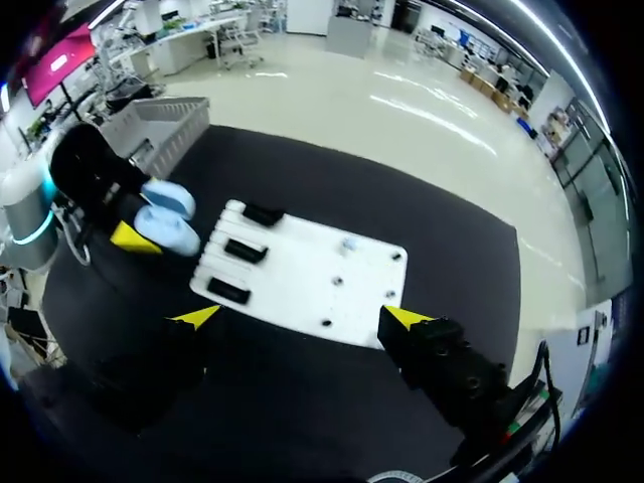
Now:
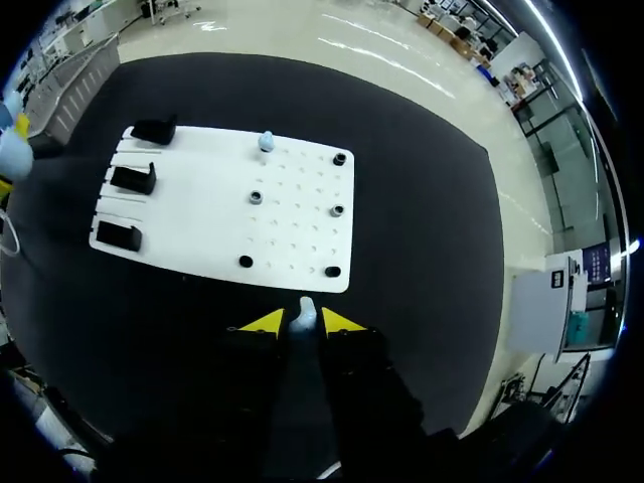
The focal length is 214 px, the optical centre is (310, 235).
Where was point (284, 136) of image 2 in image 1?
[358, 234]
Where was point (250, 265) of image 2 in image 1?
[329, 326]
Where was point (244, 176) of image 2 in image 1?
[331, 264]
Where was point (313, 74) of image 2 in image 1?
[380, 175]
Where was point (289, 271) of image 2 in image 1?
[355, 333]
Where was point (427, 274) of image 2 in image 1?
hidden
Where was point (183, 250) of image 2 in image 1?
[282, 310]
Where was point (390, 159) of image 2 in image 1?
[433, 253]
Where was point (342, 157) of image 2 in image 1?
[399, 256]
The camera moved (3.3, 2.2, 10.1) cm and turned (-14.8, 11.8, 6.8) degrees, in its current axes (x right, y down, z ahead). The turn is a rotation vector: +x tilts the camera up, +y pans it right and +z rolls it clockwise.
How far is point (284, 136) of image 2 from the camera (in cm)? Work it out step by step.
Same point in image 1: (358, 234)
Lens distortion: too large to triangulate
Depth by eye ≈ 22.6 cm
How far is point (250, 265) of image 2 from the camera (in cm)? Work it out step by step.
Same point in image 1: (329, 326)
Lens distortion: too large to triangulate
Depth by eye ≈ 18.1 cm
